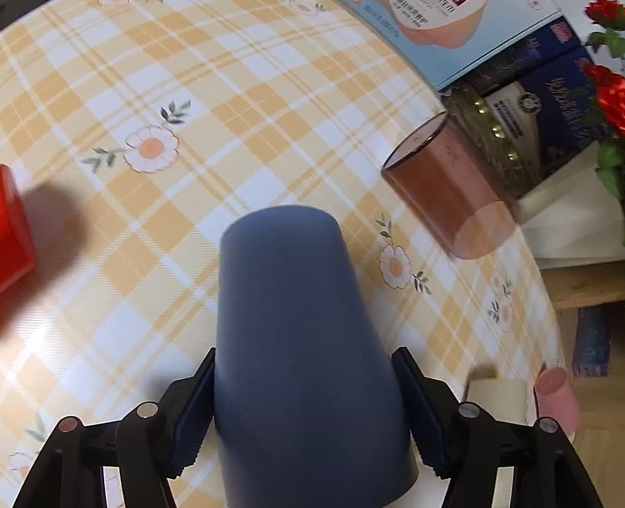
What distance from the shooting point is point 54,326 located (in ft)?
0.309

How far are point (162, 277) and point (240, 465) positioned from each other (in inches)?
3.61

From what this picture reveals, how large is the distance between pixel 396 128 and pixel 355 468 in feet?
0.808

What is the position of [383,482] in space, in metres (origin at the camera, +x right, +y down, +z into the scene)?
(0.019, 0.060, 0.060)

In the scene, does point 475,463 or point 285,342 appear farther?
point 285,342

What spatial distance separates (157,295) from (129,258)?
2.2cm

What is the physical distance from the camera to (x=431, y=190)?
0.605ft

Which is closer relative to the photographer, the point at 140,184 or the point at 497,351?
the point at 140,184

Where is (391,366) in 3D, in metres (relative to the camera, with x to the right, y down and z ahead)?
(0.027, 0.038, 0.094)

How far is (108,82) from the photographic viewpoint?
0.126 m

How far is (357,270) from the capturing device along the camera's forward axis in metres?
0.179

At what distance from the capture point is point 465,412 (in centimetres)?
6.8

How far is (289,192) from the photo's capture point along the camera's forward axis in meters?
0.168

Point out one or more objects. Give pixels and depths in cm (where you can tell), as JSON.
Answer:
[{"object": "dark blue cup", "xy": [304, 368], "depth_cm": 7.9}, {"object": "clear brown cup", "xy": [449, 194]}]

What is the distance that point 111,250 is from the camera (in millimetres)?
116

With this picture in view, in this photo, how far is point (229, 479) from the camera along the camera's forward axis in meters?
0.068

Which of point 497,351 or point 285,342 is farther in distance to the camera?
point 497,351

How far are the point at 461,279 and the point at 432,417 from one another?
19.1 cm
